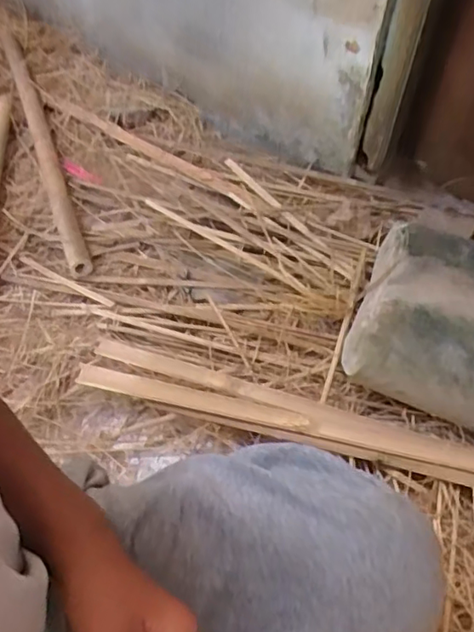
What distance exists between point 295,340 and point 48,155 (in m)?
0.623

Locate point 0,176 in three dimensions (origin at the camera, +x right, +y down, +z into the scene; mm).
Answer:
(-468, -275, 1137)

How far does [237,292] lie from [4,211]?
478mm

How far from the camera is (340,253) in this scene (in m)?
1.062

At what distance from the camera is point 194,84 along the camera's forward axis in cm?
120.9

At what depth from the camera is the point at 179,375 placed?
2.852 feet

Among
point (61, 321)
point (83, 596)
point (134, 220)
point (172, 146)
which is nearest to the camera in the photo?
point (83, 596)

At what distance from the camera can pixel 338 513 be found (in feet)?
1.323

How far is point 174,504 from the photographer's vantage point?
43.5 cm

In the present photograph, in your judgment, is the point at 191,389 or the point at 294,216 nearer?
the point at 191,389

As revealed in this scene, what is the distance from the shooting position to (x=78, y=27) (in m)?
1.296

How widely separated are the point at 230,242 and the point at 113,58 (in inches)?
22.06

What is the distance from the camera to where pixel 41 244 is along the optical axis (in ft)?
3.416

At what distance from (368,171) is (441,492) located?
625mm

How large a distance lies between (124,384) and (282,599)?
0.518 meters

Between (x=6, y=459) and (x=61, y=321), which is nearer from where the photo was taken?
(x=6, y=459)

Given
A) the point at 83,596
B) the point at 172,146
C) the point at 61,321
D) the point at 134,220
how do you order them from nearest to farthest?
the point at 83,596, the point at 61,321, the point at 134,220, the point at 172,146

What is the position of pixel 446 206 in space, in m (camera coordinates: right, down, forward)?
(0.395, -0.206, 1.102)

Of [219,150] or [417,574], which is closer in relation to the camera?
[417,574]

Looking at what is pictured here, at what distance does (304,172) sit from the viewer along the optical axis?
45.70 inches

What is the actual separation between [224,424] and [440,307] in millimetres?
369

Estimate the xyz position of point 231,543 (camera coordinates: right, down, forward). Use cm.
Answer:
(-0.4, 16.0, 40.1)

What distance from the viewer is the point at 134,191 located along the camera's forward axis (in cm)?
112.3
